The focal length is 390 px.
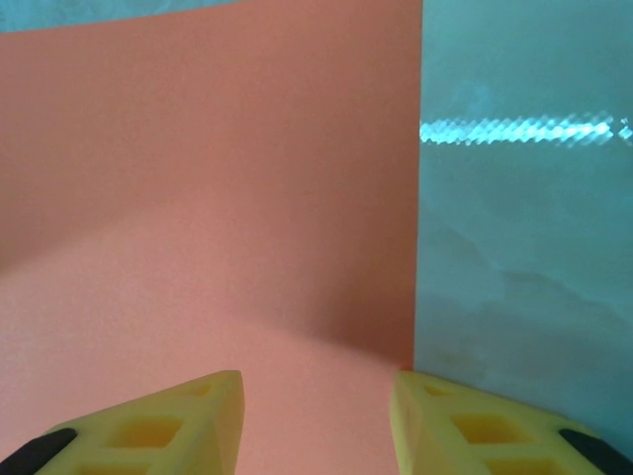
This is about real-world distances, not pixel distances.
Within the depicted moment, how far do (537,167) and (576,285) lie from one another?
20mm

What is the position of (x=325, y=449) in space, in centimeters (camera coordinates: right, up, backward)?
(0.3, -6.2, -11.6)

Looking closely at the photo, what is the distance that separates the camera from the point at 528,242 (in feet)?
0.211

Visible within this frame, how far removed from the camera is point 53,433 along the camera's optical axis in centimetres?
6.2

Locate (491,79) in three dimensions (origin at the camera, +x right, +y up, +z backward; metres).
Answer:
(0.028, 0.026, -0.062)

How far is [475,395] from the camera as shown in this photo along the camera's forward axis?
7.5 centimetres

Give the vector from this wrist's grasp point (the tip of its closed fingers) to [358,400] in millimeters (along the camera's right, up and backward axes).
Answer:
(10, -6, -7)

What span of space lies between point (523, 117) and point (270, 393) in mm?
106

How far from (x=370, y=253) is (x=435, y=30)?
45 mm

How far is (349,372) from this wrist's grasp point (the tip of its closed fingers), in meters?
0.010

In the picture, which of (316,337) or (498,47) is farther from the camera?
(316,337)

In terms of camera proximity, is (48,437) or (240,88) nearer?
(48,437)

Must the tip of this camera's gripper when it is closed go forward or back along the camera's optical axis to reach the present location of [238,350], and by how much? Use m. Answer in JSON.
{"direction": "forward", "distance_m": 0.035}

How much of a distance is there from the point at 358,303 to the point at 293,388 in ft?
0.141

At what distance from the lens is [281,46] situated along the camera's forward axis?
8.9 centimetres

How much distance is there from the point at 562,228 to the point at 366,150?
0.126ft

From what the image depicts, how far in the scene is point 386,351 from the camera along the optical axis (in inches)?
3.54

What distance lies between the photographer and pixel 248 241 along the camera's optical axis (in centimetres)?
11.3

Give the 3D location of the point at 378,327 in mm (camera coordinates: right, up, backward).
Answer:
(14, -20, -90)

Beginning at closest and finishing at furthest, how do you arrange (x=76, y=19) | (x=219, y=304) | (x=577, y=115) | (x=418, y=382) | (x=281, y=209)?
(x=577, y=115), (x=418, y=382), (x=281, y=209), (x=219, y=304), (x=76, y=19)

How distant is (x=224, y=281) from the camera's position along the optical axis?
12.4 cm

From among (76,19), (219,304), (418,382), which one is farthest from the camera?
(76,19)

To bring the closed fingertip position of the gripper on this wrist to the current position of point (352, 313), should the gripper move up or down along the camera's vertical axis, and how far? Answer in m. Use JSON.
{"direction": "up", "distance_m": 0.018}

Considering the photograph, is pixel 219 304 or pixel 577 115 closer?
pixel 577 115

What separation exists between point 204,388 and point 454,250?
58 mm

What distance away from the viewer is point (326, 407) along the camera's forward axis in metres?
0.110

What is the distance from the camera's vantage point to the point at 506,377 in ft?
0.238
